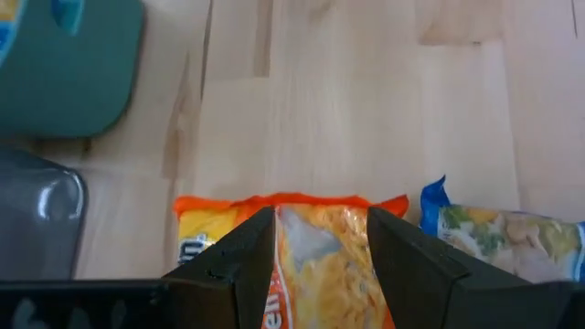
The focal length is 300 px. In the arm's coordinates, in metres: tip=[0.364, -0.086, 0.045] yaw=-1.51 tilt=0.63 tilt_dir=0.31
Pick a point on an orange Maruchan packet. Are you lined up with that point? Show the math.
Orange Maruchan packet: at (325, 296)
Where the gripper would land if lowered vertically: (327, 223)
Error right in the image ≈ -0.002 m
Error up in the image ≈ -0.030 m
Image right, in the arm's axes = (cos(yaw), sin(yaw)) = (cos(-1.51), sin(-1.51)) = (0.061, -0.998)
Image up, in the arm's axes = (-sin(yaw), cos(yaw)) = (0.998, 0.061)
Move = error right × image right + error up × image up = -0.002 × (0.061, -0.998) + (-0.030) × (0.998, 0.061) = (-0.030, 0.000) m
New position = tip + move = (0.364, -0.086) + (-0.030, 0.000) = (0.334, -0.086) m
Distance to move = √((-0.030)² + 0.000²) = 0.030 m
Lined up (within 0.02 m)? 0.030 ≥ 0.02, so no
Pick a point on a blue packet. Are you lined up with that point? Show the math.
Blue packet: at (531, 245)
Where the gripper would land if lowered vertically: (327, 223)
Error right in the image ≈ 0.079 m
Error up in the image ≈ -0.010 m
Image right, in the arm's axes = (cos(yaw), sin(yaw)) = (cos(-1.51), sin(-1.51)) = (0.061, -0.998)
Image up, in the arm's axes = (-sin(yaw), cos(yaw)) = (0.998, 0.061)
Move = error right × image right + error up × image up = 0.079 × (0.061, -0.998) + (-0.010) × (0.998, 0.061) = (-0.005, -0.079) m
New position = tip + move = (0.364, -0.086) + (-0.005, -0.079) = (0.359, -0.165) m
Distance to move = √((-0.005)² + (-0.079)²) = 0.079 m
Lined up (within 0.02 m)? 0.079 ≥ 0.02, so no
